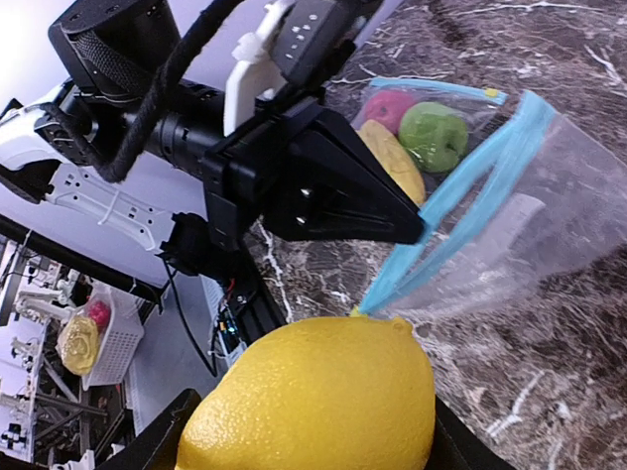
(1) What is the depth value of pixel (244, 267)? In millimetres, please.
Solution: About 559 millimetres
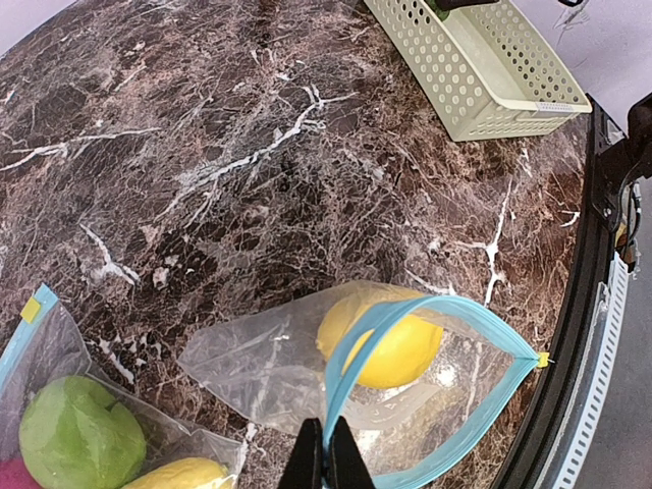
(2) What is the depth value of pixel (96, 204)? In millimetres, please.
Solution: About 241 millimetres
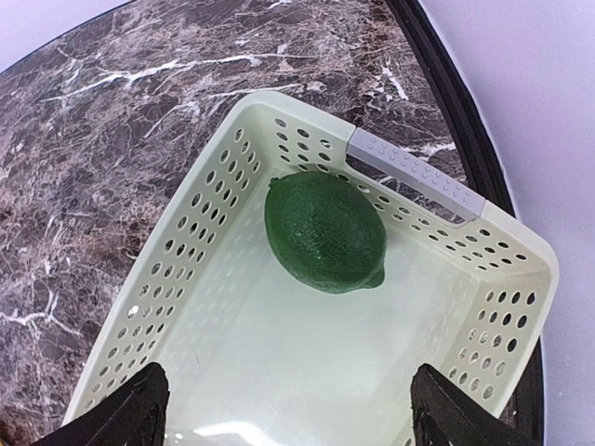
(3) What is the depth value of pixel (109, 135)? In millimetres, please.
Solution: About 267 millimetres
